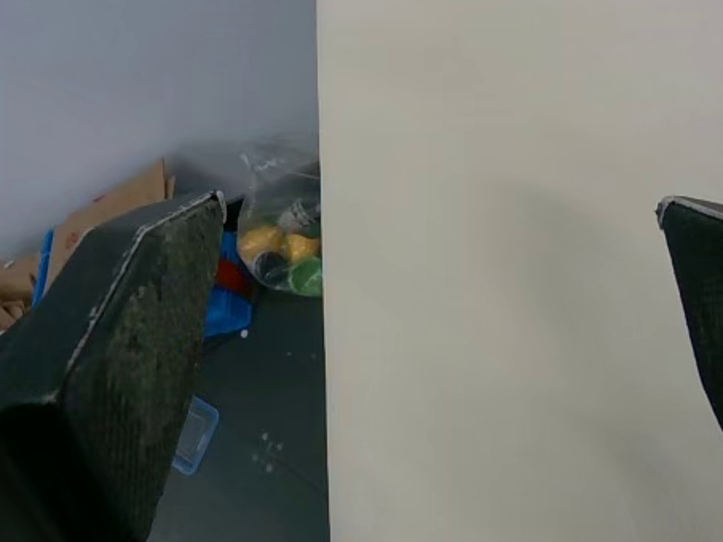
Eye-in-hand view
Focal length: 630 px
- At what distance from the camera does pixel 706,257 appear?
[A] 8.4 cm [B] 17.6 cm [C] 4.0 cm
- [A] 8.4 cm
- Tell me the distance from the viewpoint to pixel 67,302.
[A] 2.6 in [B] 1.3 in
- [A] 2.6 in
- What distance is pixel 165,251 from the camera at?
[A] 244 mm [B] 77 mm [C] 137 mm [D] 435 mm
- [B] 77 mm
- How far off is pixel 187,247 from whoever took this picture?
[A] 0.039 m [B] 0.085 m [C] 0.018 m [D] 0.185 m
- [B] 0.085 m
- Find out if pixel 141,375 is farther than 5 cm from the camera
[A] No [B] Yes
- [B] Yes
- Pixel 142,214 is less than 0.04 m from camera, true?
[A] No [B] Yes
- [A] No
